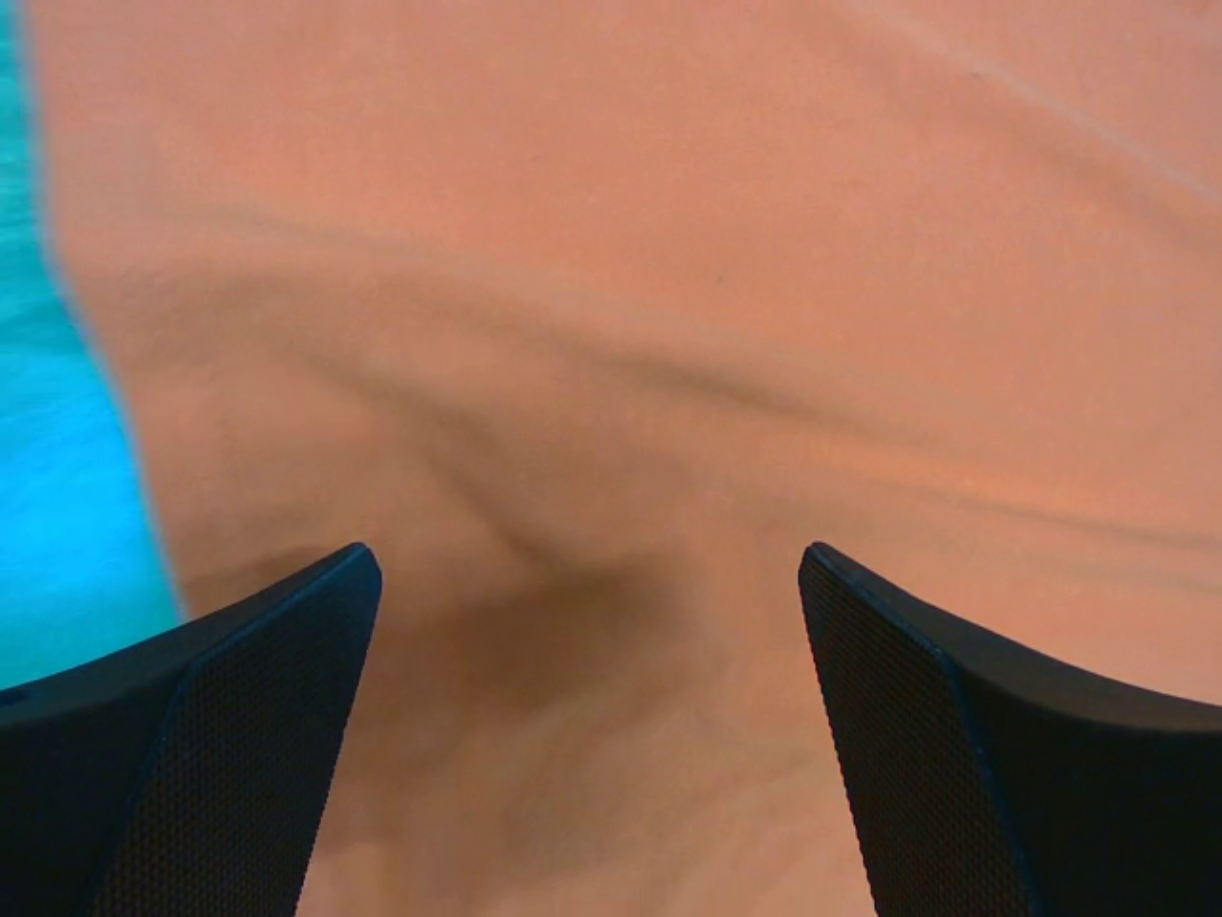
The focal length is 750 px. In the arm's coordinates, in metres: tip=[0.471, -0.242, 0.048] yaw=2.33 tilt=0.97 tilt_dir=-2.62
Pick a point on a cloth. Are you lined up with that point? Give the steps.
Cloth: at (587, 306)
Going straight down, the gripper lands at: (554, 555)
Error right in the picture ≈ 0.008 m
Error up in the picture ≈ 0.057 m
Picture right, in the arm's axes = (cos(yaw), sin(yaw)) = (cos(2.33), sin(2.33)) = (-0.688, 0.725)
Picture up, in the arm's axes = (-sin(yaw), cos(yaw)) = (-0.725, -0.688)
Move = error right * picture right + error up * picture up = 0.008 * (-0.688, 0.725) + 0.057 * (-0.725, -0.688) = (-0.047, -0.033) m
New position = tip + move = (0.471, -0.242) + (-0.047, -0.033) = (0.424, -0.275) m
Length of the move = sqrt((-0.047)^2 + (-0.033)^2) = 0.057 m
Lined up (within 0.02 m)? 0.057 >= 0.02, so no
